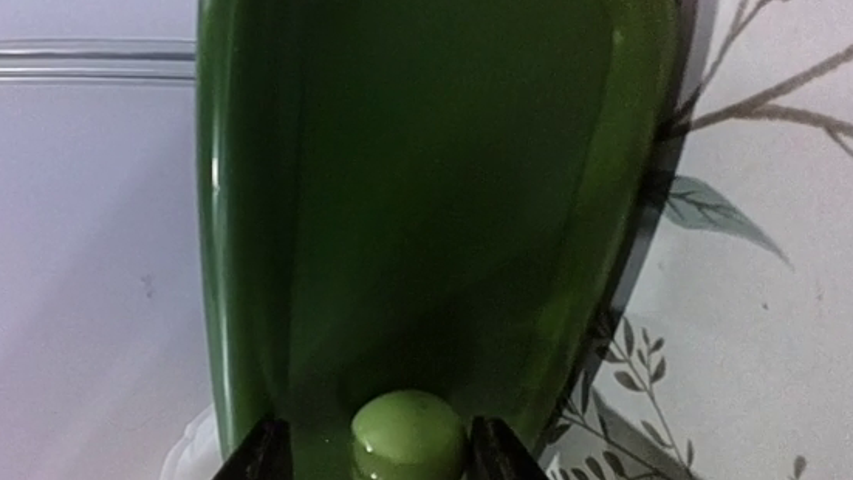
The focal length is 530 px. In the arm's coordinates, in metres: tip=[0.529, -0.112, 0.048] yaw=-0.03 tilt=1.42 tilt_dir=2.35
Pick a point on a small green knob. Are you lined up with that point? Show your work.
Small green knob: at (409, 443)
Spot straight below the gripper: (379, 442)
Gap right in the image ≈ 0.015 m
Gap up in the image ≈ 0.003 m
Image right, in the arm's axes = (cos(yaw), sin(yaw)) = (cos(-0.03), sin(-0.03)) = (1.000, -0.030)
Image up, in the arm's axes = (-sin(yaw), cos(yaw)) = (0.030, 1.000)
Move = gap right × image right + gap up × image up = 0.015 × (1.000, -0.030) + 0.003 × (0.030, 1.000) = (0.015, 0.003) m
Goal = tip + move = (0.529, -0.112) + (0.015, 0.003) = (0.544, -0.109) m
Distance to move = √(0.015² + 0.003²) = 0.015 m
Lined up (within 0.02 m)? 0.015 < 0.02, so yes
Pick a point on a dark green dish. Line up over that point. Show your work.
Dark green dish: at (414, 121)
Spot straight below the gripper: (379, 442)
Gap right in the image ≈ 0.037 m
Gap up in the image ≈ 0.051 m
Image right, in the arm's axes = (cos(yaw), sin(yaw)) = (cos(-0.03), sin(-0.03)) = (1.000, -0.030)
Image up, in the arm's axes = (-sin(yaw), cos(yaw)) = (0.030, 1.000)
Move = gap right × image right + gap up × image up = 0.037 × (1.000, -0.030) + 0.051 × (0.030, 1.000) = (0.039, 0.050) m
Goal = tip + move = (0.529, -0.112) + (0.039, 0.050) = (0.568, -0.062) m
Distance to move = √(0.039² + 0.050²) = 0.063 m
Lined up already (within 0.02 m)? 0.063 ≥ 0.02, so no
